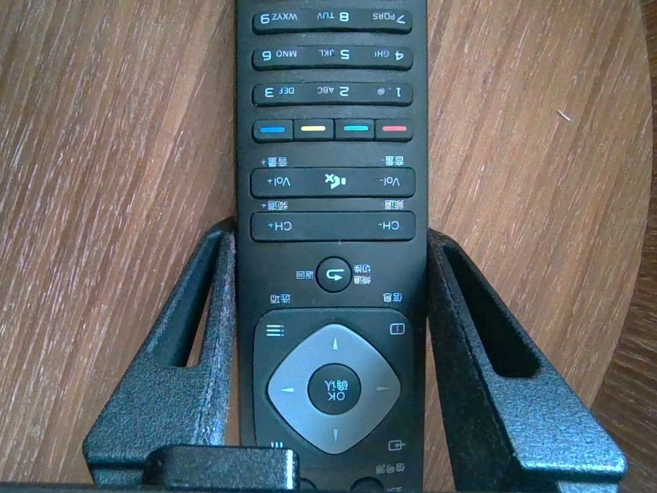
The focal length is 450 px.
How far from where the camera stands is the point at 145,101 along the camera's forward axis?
12.9 cm

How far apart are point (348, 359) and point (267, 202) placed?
0.039 meters

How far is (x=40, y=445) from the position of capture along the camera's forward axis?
0.133m

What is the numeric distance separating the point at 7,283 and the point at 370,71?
0.121 meters

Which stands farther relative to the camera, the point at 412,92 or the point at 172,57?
the point at 172,57

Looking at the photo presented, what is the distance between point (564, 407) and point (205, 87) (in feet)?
0.392

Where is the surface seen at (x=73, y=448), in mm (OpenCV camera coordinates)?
(-81, 64, 133)

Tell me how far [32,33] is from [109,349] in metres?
0.096

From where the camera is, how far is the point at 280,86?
0.100 m

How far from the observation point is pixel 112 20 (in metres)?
0.125

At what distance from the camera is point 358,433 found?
0.320 ft

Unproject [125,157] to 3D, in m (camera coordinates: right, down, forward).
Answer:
(-0.061, -0.027, 0.129)

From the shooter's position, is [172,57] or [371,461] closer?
[371,461]

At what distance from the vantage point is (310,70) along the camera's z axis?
10.1 cm

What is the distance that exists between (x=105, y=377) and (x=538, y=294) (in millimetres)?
148

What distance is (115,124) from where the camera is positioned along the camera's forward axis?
12.8 centimetres

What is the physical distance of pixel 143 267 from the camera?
13.3cm

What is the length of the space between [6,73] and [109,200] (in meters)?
0.047

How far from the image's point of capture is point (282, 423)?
0.320 feet

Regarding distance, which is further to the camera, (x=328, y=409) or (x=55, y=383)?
(x=55, y=383)

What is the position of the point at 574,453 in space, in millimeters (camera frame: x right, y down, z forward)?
(33, 28, 61)
